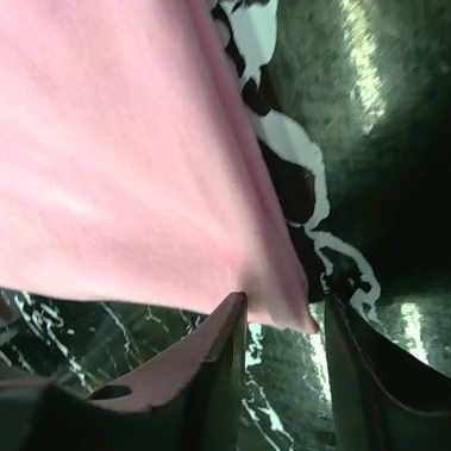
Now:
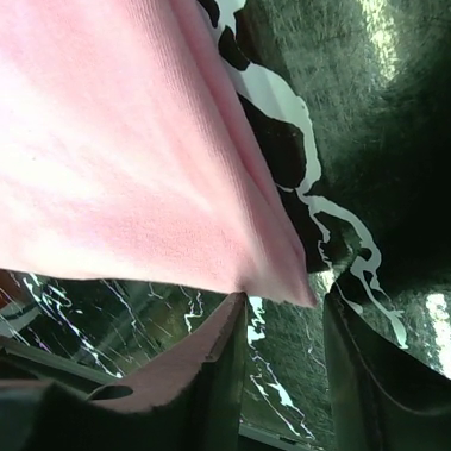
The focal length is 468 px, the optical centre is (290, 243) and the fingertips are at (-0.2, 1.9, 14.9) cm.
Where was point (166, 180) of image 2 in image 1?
[183, 211]
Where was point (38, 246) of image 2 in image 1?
[42, 267]
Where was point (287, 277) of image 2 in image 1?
[291, 303]
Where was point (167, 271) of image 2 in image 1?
[173, 295]
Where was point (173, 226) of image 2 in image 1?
[184, 253]
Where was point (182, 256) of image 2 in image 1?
[190, 281]
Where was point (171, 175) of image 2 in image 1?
[189, 207]
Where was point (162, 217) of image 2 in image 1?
[174, 244]
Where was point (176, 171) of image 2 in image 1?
[195, 204]
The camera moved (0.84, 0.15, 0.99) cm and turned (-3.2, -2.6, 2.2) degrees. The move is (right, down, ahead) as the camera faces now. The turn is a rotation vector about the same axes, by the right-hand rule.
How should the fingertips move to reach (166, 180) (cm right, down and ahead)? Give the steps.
Same point in image 1: (183, 211)
Lens distortion: small
Corrected for the turn = (183, 211) rotated by (3.2, 2.6, -2.2) degrees = (203, 189)
Parallax in x = 203 − 166 = 37 px
Pixels from centre = 203 − 290 = -87 px
Depth = (focal length × move right − pixels from centre × move ahead) ÷ parallax = (468 × 0.84 − (-87) × 0.99) ÷ 37 = (393.12 − (-86.13)) ÷ 37 = 479.25 ÷ 37 = 13.0 cm
Right of the camera = (x − centre x) × depth ÷ focal length = (166 − 290) × 13.0 ÷ 468 = -3.4 cm
Down from the camera = (y − centre y) × depth ÷ focal length = (180 − 243) × 13.0 ÷ 468 = -1.8 cm
From the fingertips = (right, down, depth) − fingertips = (-3.4, -1.8, 13.0) − (-0.2, 1.9, 14.9) = (-3.2, -3.7, -1.9) cm
If I closed now, would that point be between the fingertips? no
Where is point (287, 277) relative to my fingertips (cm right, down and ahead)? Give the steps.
Same point in image 1: (291, 303)
Lens distortion: small
Corrected for the turn = (291, 303) rotated by (3.2, 2.6, -2.2) degrees = (314, 276)
Parallax in x = 314 − 287 = 27 px
Pixels from centre = 314 − 290 = 24 px
Depth = (focal length × move right − pixels from centre × move ahead) ÷ parallax = (468 × 0.84 − 24 × 0.99) ÷ 27 = (393.12 − 23.76) ÷ 27 = 369.36 ÷ 27 = 13.7 cm
Right of the camera = (x − centre x) × depth ÷ focal length = (287 − 290) × 13.7 ÷ 468 = -0.1 cm
Down from the camera = (y − centre y) × depth ÷ focal length = (277 − 243) × 13.7 ÷ 468 = 1.0 cm
From the fingertips = (right, down, depth) − fingertips = (-0.1, 1.0, 13.7) − (-0.2, 1.9, 14.9) = (0.1, -0.9, -1.2) cm
If I closed now, would that point be between the fingertips? maybe
